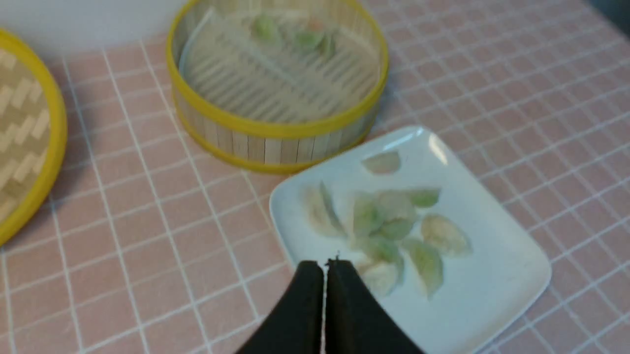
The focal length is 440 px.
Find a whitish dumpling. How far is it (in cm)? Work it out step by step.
Position in the image: (443, 235)
Edges: (437, 249), (454, 224)
Apparent span = sqrt((454 - 437)^2 + (249 - 224)^2) = 30 px
True span: about 3.4 cm
Distance from the camera = focal length * true span / apparent span = 440 * 3.4 / 30 = 49.9 cm
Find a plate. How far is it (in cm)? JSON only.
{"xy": [497, 279], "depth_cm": 46.1}
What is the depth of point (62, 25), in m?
0.53
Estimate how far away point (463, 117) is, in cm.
59.9
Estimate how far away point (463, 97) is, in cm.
62.2
